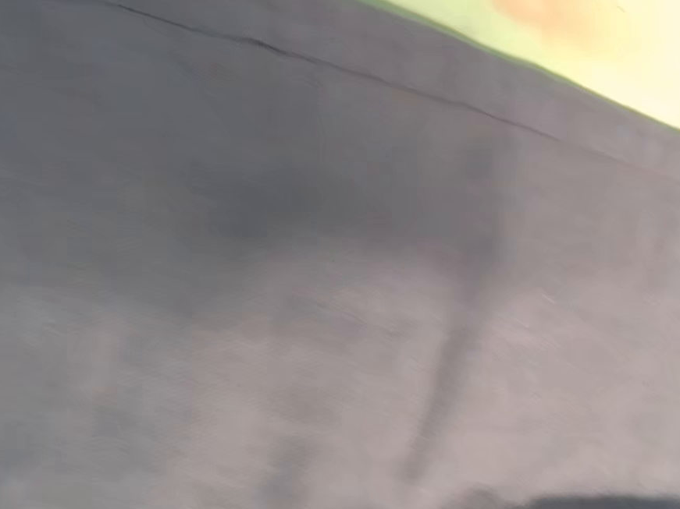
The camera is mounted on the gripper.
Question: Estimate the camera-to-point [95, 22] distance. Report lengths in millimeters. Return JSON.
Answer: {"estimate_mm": 194}

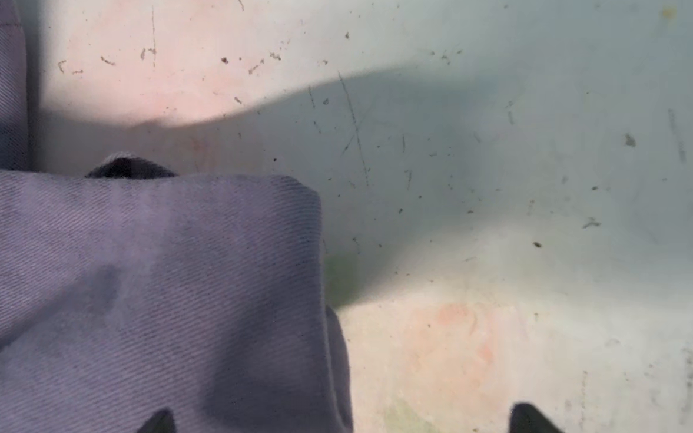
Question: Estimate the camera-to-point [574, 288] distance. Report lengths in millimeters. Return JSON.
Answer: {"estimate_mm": 158}

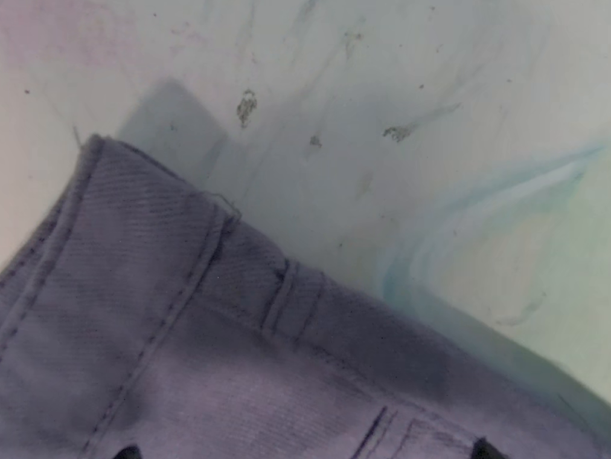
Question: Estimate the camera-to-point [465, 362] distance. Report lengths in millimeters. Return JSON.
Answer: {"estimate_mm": 120}

